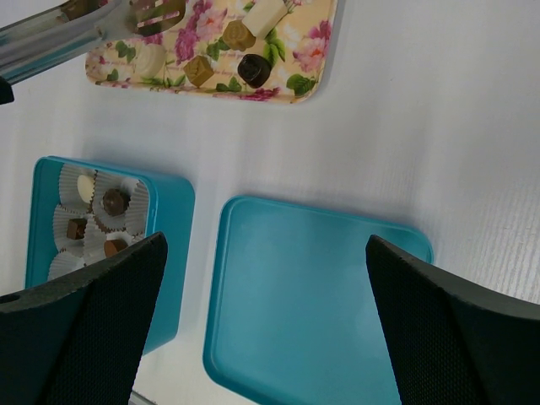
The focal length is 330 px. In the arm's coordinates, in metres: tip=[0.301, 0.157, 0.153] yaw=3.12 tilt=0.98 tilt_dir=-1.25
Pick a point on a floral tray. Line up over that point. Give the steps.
Floral tray: pixel (295, 46)
Going straight down, the gripper lands at: (344, 227)
Error right in the picture ≈ -0.039 m
Error up in the picture ≈ 0.156 m
Picture right, in the arm's axes = (cos(yaw), sin(yaw)) = (cos(3.12), sin(3.12)) = (-1.000, 0.022)
Picture up, in the arm's axes = (-sin(yaw), cos(yaw)) = (-0.022, -1.000)
Move = error right * picture right + error up * picture up = -0.039 * (-1.000, 0.022) + 0.156 * (-0.022, -1.000) = (0.036, -0.157) m
Goal = tip + move = (0.301, 0.157) + (0.036, -0.157) = (0.337, 0.000) m
Distance to move = sqrt(0.036^2 + (-0.157)^2) = 0.161 m
Lined up before moving (within 0.02 m)? 0.161 >= 0.02, so no
